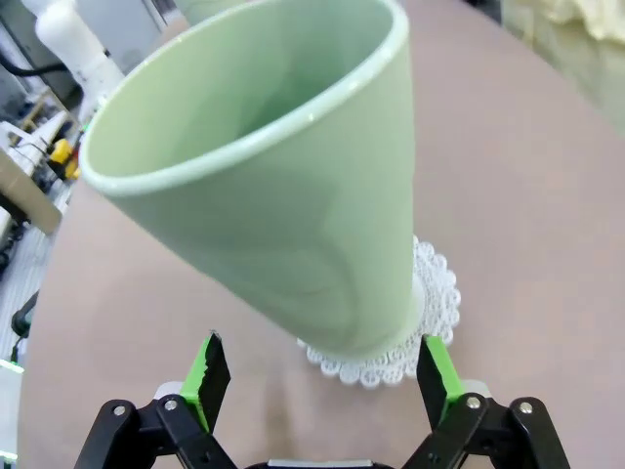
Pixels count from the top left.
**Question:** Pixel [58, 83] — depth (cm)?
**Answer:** roughly 377.0 cm

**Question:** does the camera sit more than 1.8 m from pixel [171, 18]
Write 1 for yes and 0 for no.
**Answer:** 1

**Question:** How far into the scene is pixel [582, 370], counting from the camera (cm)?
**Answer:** roughly 14.0 cm

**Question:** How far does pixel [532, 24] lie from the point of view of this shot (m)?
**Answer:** roughly 0.396 m

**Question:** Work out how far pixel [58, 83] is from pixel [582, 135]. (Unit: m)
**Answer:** roughly 5.761 m

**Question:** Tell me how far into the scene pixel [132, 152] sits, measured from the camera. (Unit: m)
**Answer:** roughly 0.094 m

